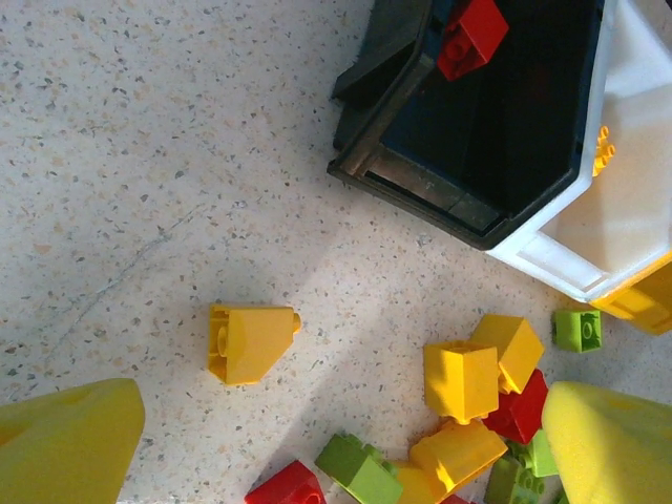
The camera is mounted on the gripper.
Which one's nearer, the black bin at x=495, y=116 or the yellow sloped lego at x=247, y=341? the yellow sloped lego
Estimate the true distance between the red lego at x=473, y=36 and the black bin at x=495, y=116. ~53 millimetres
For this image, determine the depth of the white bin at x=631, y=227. ~294 millimetres
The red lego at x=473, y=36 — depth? ~246 millimetres
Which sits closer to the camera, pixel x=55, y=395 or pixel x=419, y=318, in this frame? pixel x=55, y=395
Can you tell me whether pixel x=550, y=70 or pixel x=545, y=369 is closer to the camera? pixel x=550, y=70
